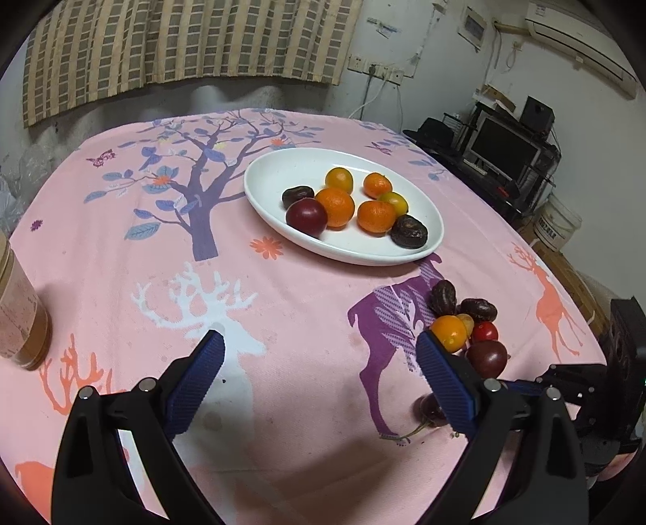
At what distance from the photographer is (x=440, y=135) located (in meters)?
1.057

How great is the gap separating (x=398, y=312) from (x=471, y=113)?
1727 mm

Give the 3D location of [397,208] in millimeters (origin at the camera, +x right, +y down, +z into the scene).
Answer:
(95, -70, 286)

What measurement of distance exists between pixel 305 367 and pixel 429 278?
0.172 m

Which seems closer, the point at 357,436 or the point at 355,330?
the point at 357,436

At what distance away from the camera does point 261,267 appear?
21.7 cm

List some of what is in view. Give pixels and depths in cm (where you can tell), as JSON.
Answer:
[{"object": "jar", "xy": [19, 319]}, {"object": "white oval plate", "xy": [432, 246], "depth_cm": 24.4}]

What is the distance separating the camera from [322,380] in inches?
6.36

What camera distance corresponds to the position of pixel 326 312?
0.200 meters

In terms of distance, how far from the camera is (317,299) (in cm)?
20.7

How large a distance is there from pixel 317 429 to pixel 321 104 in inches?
48.16

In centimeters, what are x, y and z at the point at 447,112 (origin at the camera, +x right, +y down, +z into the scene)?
(80.7, -97.2, 120.2)

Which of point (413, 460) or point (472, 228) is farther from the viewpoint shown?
point (472, 228)

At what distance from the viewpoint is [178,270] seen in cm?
19.4

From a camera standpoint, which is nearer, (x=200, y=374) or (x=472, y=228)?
(x=200, y=374)

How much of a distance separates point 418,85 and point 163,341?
5.116 ft

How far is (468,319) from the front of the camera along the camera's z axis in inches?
7.86

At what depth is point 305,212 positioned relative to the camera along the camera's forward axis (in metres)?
0.224
